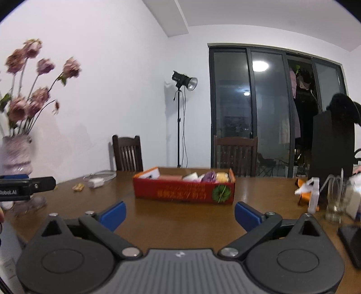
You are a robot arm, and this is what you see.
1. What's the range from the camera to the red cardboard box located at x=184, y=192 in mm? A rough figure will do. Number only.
497
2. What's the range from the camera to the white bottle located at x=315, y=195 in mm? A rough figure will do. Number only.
349
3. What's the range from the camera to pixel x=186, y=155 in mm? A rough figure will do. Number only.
2224
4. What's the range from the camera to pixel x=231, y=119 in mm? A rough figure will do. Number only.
2166
